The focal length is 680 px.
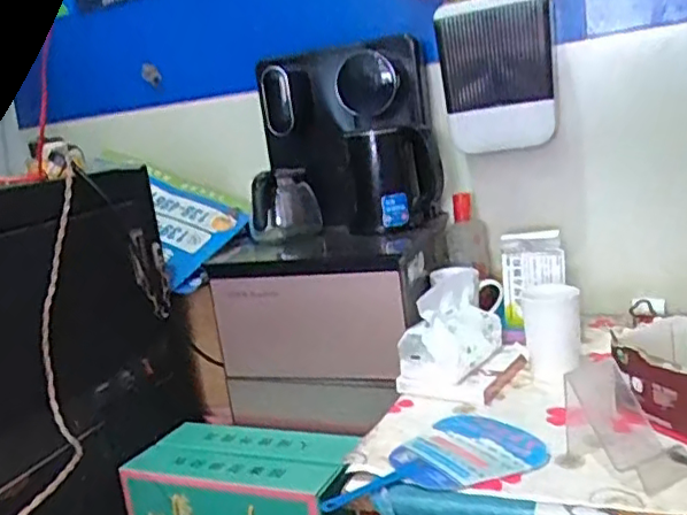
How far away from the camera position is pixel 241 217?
1.27m

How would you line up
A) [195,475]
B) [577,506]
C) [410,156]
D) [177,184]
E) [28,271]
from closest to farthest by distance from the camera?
[577,506] → [28,271] → [195,475] → [410,156] → [177,184]

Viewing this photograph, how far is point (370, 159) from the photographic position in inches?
41.34

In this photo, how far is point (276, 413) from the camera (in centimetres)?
107.5

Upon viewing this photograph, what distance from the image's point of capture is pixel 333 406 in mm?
1028

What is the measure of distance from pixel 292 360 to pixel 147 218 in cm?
30.7

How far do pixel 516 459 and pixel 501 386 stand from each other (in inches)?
8.04

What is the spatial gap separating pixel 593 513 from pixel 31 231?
0.72 metres

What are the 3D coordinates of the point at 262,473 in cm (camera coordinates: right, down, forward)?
(-11.0, 29.4, 92.5)

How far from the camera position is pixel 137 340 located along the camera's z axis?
1007 millimetres

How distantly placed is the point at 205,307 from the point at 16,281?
1.162 ft

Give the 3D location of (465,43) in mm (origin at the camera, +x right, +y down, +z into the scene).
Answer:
(178, -312, 990)

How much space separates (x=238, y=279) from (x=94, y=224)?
0.703ft

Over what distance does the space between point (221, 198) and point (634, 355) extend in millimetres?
836

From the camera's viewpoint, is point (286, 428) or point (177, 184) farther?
point (177, 184)

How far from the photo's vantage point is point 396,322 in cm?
94.5

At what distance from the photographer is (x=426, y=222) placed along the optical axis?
3.768 feet

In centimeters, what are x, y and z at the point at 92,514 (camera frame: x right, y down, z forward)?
(-35.2, 36.0, 95.1)

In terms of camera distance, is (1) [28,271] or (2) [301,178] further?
(2) [301,178]

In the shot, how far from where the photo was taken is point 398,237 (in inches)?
42.50

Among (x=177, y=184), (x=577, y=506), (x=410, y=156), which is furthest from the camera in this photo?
(x=177, y=184)

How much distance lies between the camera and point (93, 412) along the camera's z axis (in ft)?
3.11

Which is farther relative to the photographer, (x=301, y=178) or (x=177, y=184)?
(x=177, y=184)
